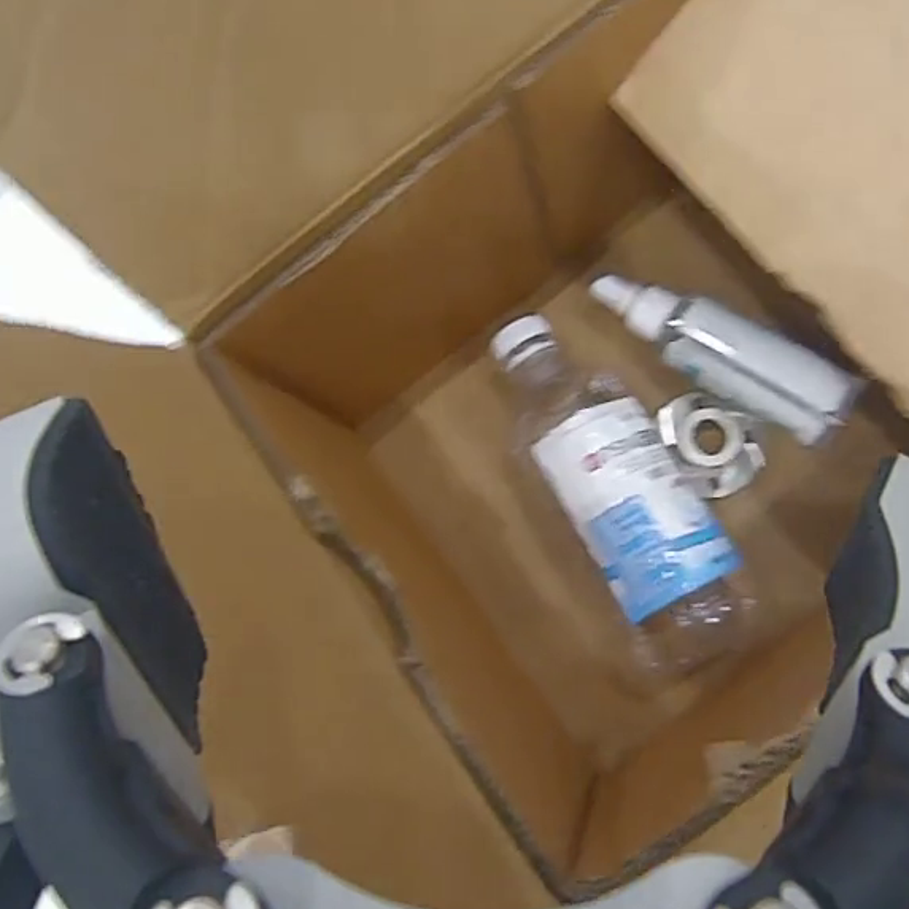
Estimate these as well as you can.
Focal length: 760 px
Question: how long is the blue-and-white label at (658,542)
Report lengths in centimeters. Leave out the unit.
Answer: 9.2

Question: 8 centimeters wide hole, the blue-and-white label at (658,542) pass or not
Answer: yes

Question: How far would I have to move to get from the blue-and-white label at (658,542) to the brown corrugated cardboard box at (312,59) in a straight line (centimeters)? Leave out the unit.
Answer: 22.9

Question: What's the distance from my viewpoint to the blue-and-white label at (658,542) (centimeters)? Leave out the unit.
Answer: 32.6

Question: depth of the brown corrugated cardboard box at (312,59)
Report lengths in centimeters. Leave out the unit.
Answer: 24.7

